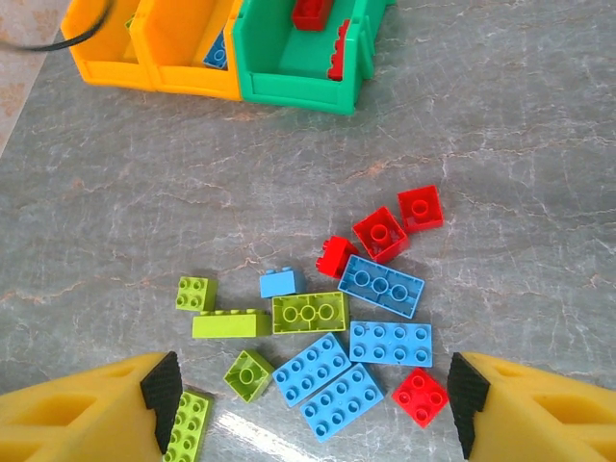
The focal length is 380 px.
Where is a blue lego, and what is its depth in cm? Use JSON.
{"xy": [395, 291], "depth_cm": 31.1}
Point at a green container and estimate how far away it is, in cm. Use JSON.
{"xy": [283, 60], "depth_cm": 41.5}
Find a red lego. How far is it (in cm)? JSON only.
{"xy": [420, 395], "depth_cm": 28.0}
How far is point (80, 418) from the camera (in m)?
0.063
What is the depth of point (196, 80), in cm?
39.9
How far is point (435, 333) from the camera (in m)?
0.304
